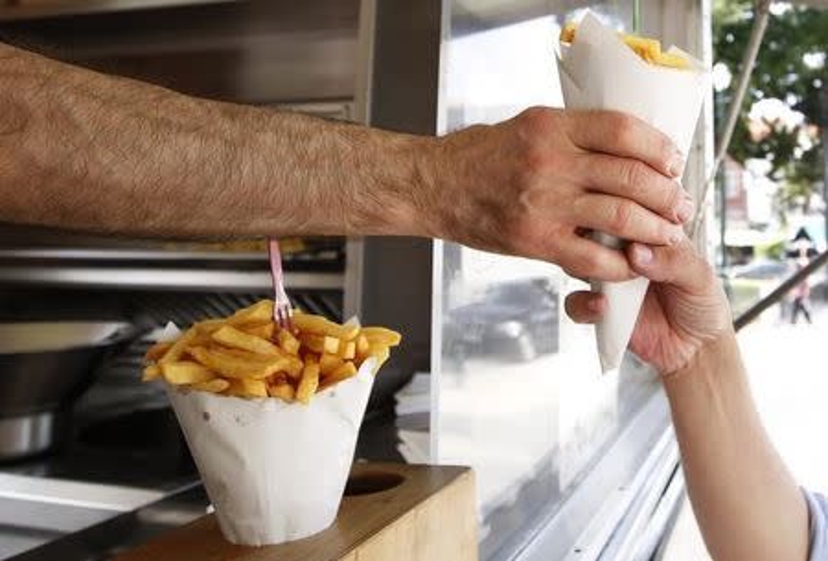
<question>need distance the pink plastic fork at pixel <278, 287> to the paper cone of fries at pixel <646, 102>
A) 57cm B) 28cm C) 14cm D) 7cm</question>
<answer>B</answer>
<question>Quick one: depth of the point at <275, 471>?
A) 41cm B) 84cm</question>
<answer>B</answer>
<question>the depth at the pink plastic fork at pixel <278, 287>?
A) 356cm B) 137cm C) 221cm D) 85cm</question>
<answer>D</answer>
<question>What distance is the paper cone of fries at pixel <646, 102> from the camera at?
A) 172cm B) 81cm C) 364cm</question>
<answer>B</answer>
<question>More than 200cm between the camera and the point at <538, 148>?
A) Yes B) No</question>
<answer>B</answer>
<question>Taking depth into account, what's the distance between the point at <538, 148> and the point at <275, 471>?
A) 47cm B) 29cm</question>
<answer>B</answer>
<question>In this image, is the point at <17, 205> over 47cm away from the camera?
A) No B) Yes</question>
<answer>B</answer>
